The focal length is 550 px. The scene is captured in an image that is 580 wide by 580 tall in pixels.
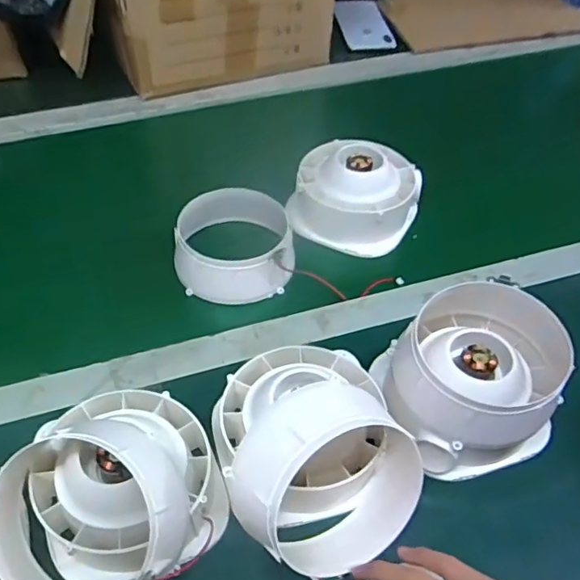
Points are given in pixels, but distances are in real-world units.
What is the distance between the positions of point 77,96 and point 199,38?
20.9cm

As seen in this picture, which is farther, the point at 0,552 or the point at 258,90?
the point at 258,90

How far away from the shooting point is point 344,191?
24.41 inches

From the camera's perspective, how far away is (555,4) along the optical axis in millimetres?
1050

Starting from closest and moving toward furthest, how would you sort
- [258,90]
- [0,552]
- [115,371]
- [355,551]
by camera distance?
[0,552] < [355,551] < [115,371] < [258,90]

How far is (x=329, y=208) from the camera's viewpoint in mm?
616

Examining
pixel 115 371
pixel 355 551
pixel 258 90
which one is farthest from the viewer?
pixel 258 90

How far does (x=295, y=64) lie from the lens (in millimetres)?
870

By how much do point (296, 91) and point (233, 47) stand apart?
12.8 centimetres

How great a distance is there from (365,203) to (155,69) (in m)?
0.368

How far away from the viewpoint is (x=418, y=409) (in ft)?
1.381

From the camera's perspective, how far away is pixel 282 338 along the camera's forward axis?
0.524 meters

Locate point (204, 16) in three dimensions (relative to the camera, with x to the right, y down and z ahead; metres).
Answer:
(-0.112, -0.335, 0.767)

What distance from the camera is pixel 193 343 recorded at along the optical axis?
52.0cm

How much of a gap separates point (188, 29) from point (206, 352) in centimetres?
46.6

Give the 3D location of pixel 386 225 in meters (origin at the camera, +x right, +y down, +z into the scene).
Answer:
(0.100, -0.061, 0.615)

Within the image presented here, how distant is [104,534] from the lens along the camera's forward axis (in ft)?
1.130

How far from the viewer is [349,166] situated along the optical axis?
63.0 cm

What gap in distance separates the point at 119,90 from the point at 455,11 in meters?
0.580

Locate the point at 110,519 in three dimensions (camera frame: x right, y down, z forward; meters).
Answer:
(-0.124, 0.158, 0.348)

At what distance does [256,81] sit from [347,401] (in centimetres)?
63.3

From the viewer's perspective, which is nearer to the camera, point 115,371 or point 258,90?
point 115,371

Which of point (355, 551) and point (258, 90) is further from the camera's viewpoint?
point (258, 90)
